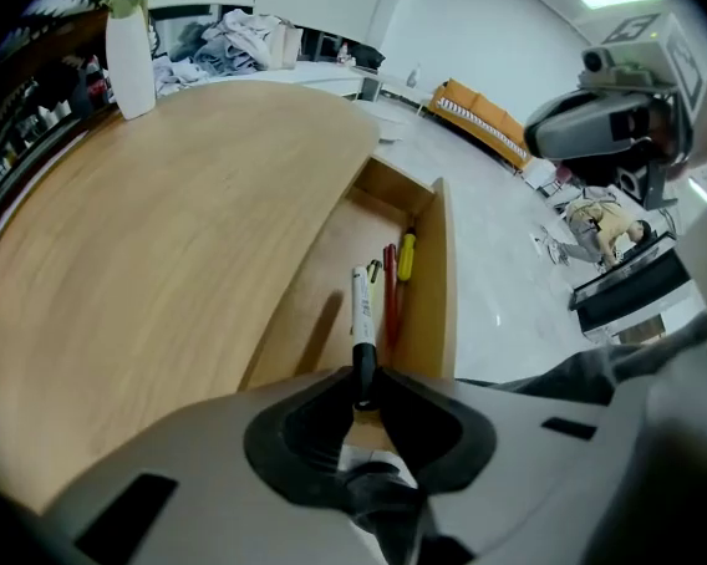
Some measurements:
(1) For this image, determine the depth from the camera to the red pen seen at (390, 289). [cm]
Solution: 25.1
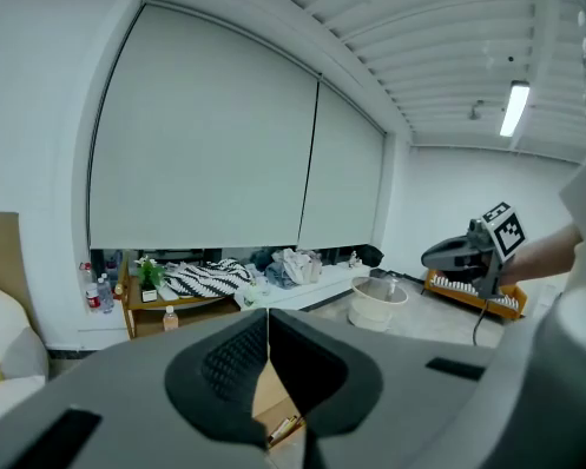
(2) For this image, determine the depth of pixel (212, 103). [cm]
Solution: 99.0
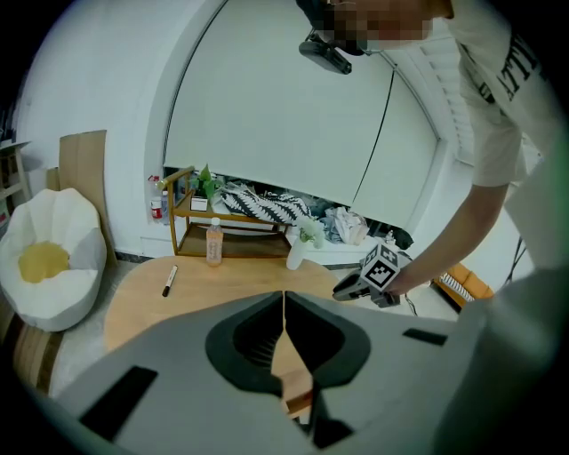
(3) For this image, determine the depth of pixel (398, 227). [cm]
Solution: 202.4
